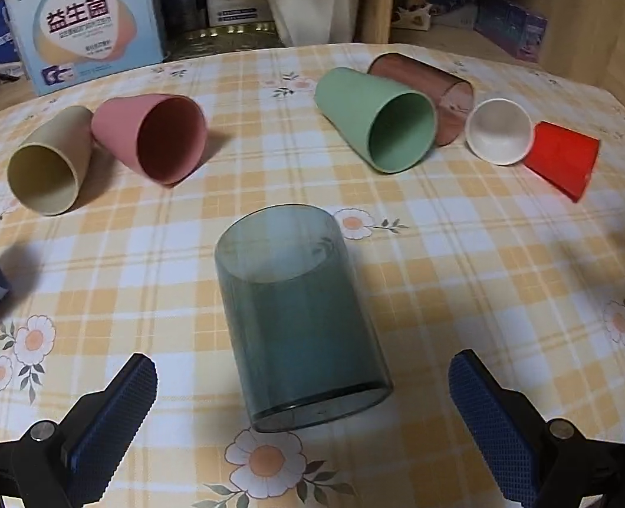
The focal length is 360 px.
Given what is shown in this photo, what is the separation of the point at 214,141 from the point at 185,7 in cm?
48.2

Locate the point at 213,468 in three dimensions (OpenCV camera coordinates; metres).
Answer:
(-0.048, 0.107, 0.153)

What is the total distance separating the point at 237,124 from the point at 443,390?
0.964 feet

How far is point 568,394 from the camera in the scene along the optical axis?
0.568 feet

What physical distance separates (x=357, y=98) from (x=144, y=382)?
0.247 meters

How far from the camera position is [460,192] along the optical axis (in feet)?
0.922

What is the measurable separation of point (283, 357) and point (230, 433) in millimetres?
67

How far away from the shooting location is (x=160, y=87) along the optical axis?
40.5 cm

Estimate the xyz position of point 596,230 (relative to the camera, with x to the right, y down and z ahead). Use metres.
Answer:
(0.263, -0.020, 0.260)

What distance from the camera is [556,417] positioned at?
16.5 cm

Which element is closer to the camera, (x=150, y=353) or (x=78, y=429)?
(x=78, y=429)

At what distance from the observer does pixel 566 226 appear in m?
0.262

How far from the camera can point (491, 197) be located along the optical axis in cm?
28.0

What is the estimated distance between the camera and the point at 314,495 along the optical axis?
0.482 ft

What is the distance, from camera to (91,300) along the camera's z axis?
8.26 inches

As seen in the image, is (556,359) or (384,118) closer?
(556,359)

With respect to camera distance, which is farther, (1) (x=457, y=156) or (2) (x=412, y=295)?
(1) (x=457, y=156)

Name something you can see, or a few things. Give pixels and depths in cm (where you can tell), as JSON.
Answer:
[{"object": "table", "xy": [510, 282], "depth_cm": 22.6}, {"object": "clear teal cup", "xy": [299, 324]}]
